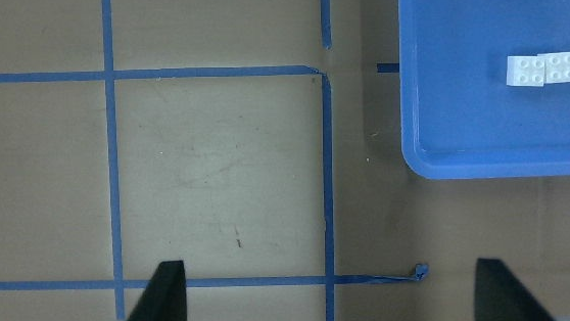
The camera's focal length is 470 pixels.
the block seen at (x=525, y=70) L-R distance from jaws	right 23.0 centimetres
the block seen at (x=525, y=70) forward offset from the fingertips along the tool axis	35.5 centimetres
